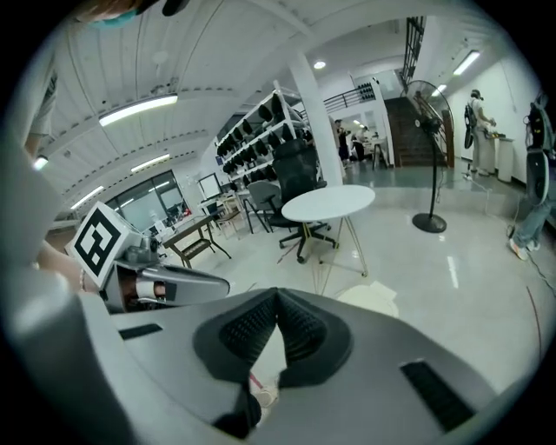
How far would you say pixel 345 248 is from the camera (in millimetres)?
1204

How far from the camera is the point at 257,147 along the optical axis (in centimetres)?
174.0

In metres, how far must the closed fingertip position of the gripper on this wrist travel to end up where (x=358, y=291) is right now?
0.48

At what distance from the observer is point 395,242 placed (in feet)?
3.29

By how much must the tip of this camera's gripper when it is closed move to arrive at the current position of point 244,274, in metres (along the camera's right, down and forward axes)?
(-0.384, 0.494, 1.216)

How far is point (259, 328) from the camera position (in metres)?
0.08

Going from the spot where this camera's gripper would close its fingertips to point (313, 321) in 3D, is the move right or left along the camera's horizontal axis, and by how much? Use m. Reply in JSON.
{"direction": "right", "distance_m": 0.028}

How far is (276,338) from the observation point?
72.1 cm

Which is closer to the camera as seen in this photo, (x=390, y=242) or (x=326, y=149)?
(x=390, y=242)

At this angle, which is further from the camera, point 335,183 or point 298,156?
point 335,183

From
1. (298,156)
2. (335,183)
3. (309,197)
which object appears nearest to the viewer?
(309,197)

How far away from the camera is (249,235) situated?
2.13 m

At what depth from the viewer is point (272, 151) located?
1.92 metres

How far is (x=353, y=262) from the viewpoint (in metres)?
1.01

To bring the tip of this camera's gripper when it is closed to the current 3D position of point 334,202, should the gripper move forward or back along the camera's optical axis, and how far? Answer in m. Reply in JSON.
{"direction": "forward", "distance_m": 0.488}

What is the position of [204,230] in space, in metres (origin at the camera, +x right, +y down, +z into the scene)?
(-1.992, 0.197, 3.125)

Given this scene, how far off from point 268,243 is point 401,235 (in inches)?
61.06

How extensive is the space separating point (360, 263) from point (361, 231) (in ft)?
1.64

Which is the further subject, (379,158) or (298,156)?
(379,158)

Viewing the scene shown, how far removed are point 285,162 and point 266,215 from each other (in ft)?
4.29

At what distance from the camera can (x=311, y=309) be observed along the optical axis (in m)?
0.08

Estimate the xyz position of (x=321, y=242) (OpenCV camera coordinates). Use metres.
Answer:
(0.453, 0.219, 1.404)

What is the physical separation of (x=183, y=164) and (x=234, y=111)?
3.00 m

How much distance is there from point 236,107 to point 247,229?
113.02 inches

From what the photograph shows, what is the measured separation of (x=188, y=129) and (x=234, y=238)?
3.35 metres

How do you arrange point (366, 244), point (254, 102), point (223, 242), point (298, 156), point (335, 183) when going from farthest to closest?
point (254, 102) → point (223, 242) → point (335, 183) → point (298, 156) → point (366, 244)

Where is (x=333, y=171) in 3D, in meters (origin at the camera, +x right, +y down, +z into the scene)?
(0.768, -0.760, 1.780)
